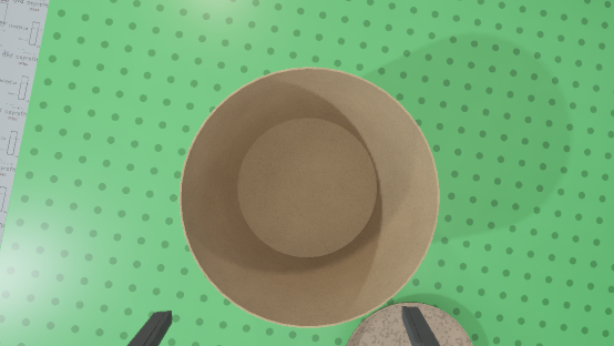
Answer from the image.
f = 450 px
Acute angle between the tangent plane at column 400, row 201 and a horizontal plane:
83°
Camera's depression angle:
89°
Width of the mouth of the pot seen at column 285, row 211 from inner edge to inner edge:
7 inches
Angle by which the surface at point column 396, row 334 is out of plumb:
90°
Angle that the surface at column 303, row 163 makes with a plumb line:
90°
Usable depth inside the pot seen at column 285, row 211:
7 inches
